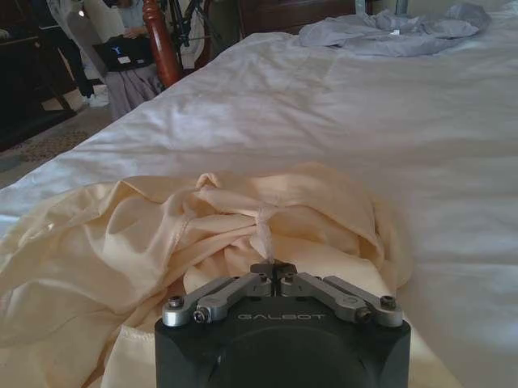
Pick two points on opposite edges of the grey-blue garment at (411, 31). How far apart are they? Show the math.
Physical size ≈ 59.0 cm
Edge pixels: (299, 41), (487, 25)
Apparent size = sqrt((487 - 299)^2 + (41 - 25)^2) = 189 px
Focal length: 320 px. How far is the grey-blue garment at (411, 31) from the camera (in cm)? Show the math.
Depth = focal length * physical size / apparent size = 320 * 59.0 / 189 = 99.9 cm
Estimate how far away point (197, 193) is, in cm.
31.8
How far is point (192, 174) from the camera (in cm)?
49.1
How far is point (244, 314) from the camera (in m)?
0.13
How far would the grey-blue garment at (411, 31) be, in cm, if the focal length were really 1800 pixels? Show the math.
Depth = focal length * physical size / apparent size = 1800 * 59.0 / 189 = 561.9 cm
